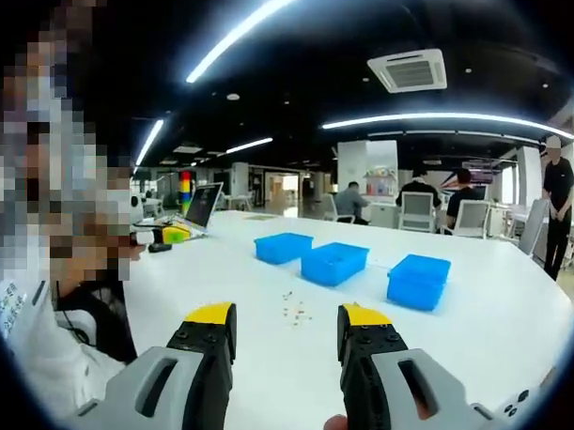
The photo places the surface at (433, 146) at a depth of 4.04 m.
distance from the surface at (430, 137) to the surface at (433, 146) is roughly 0.42 m
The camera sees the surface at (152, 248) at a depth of 0.60 m.
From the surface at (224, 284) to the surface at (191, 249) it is 0.33 m.
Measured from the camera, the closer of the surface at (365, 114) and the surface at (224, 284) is the surface at (224, 284).
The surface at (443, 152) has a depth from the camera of 3.88 m.
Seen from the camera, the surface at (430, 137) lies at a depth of 3.78 m.
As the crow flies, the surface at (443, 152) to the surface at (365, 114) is 2.75 m.
